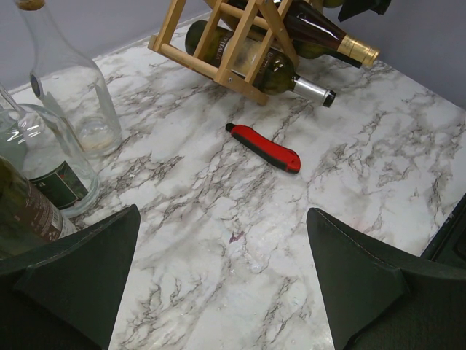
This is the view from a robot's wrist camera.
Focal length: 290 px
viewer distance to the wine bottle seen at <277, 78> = 19.3 inches
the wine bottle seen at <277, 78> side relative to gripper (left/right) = Right
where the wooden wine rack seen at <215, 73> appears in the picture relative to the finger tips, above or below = Above
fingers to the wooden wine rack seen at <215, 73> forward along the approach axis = 10.4 inches
